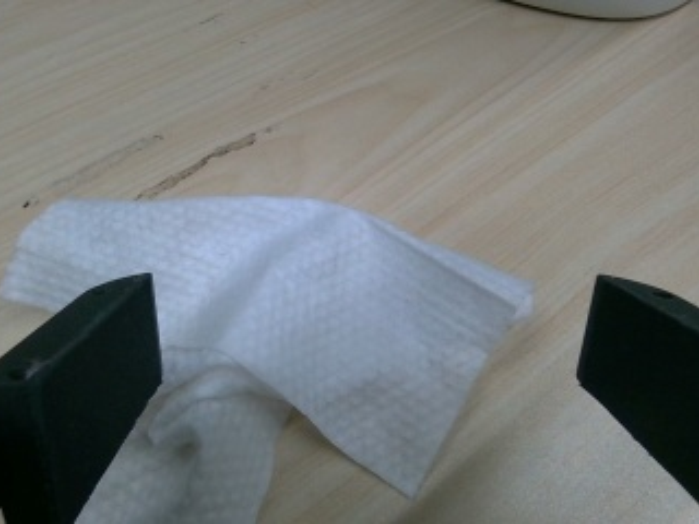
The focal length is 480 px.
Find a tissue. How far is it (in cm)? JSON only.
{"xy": [302, 317], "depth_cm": 13.2}
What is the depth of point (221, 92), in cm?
20.1
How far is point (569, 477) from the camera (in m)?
0.12
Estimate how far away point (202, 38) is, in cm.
22.0
